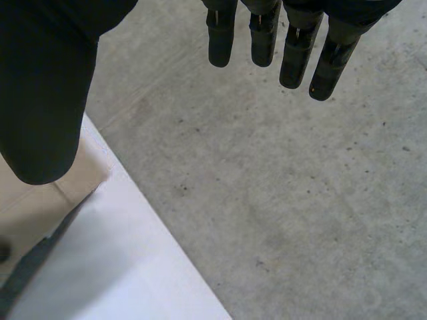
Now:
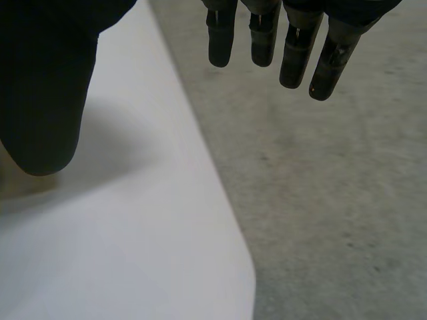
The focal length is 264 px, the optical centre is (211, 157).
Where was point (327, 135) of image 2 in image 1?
[315, 223]
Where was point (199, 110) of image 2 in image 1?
[177, 230]
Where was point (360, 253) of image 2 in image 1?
out of view
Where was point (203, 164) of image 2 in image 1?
[196, 292]
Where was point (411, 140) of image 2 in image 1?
[397, 206]
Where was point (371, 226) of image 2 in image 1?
[401, 310]
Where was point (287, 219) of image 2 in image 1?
out of view
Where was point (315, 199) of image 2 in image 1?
[328, 294]
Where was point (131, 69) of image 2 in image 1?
[93, 225]
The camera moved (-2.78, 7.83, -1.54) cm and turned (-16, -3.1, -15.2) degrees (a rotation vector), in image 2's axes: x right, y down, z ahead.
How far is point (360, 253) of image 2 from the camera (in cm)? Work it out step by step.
In image 1: out of view, so can't triangulate
Estimated depth ≈ 54.1 cm
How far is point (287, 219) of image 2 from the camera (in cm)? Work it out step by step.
In image 1: out of view, so can't triangulate
Estimated depth ≈ 56.1 cm
